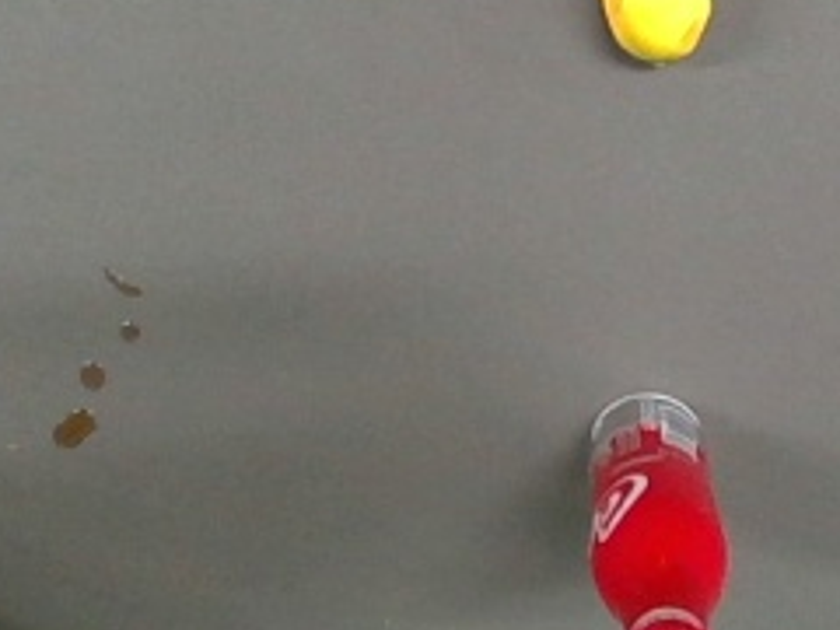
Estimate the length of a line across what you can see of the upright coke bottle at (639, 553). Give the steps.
True size ≈ 5.2 cm
Edge pixels: (589, 553), (729, 553)
Size in the image = 729 - 589 = 140 px
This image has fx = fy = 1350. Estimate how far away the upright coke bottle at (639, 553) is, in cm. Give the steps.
Distance = focal length × true size / size in the image = 1350 × 5.2 / 140 = 50.1 cm
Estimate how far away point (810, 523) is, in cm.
62.7
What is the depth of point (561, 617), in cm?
63.7
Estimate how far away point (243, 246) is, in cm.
59.0
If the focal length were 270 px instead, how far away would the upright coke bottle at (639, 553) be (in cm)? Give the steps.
Distance = focal length × true size / size in the image = 270 × 5.2 / 140 = 10.0 cm
